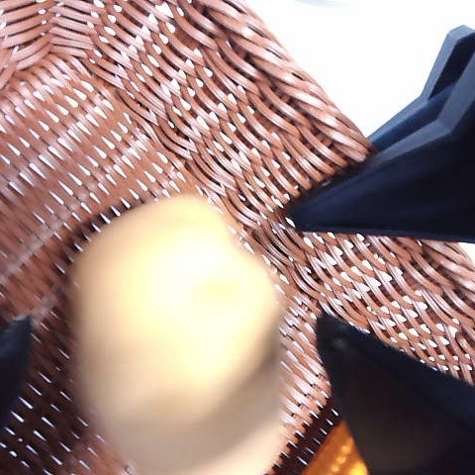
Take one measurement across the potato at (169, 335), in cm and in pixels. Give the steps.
True size ~ 7.3 cm
Opposite edges: (77, 335), (277, 335)
Apparent size = 277 - 77 = 200 px
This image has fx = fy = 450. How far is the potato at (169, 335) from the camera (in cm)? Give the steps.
Distance = focal length * true size / apparent size = 450 * 7.3 / 200 = 16.4 cm
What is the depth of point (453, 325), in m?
0.199
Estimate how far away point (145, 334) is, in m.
0.151
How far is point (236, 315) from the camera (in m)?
0.157
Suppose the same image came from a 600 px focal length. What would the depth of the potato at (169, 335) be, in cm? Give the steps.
Distance = focal length * true size / apparent size = 600 * 7.3 / 200 = 21.9 cm
